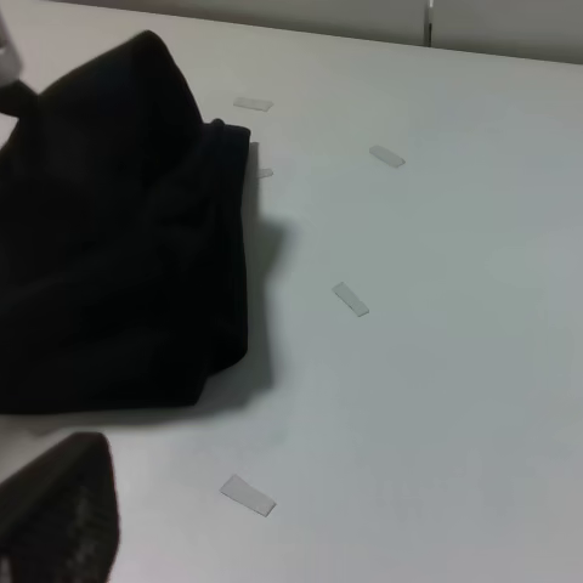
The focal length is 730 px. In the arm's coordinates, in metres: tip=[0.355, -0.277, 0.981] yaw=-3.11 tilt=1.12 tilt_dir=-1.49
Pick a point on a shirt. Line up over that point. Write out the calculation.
Shirt: pixel (115, 255)
Going straight down, the gripper lands: below the image
Gap right in the image ≈ -0.154 m
Gap up in the image ≈ 0.224 m
Image right, in the arm's axes = (cos(yaw), sin(yaw)) = (cos(-3.11), sin(-3.11)) = (-1.000, -0.032)
Image up, in the arm's axes = (-sin(yaw), cos(yaw)) = (0.032, -1.000)
Move = gap right × image right + gap up × image up = -0.154 × (-1.000, -0.032) + 0.224 × (0.032, -1.000) = (0.161, -0.219) m
Target = tip + move = (0.355, -0.277) + (0.161, -0.219) = (0.516, -0.496) m
Distance to move = √(0.161² + (-0.219)²) = 0.272 m
Lined up before moving (within 0.02 m)? 0.272 ≥ 0.02, so no
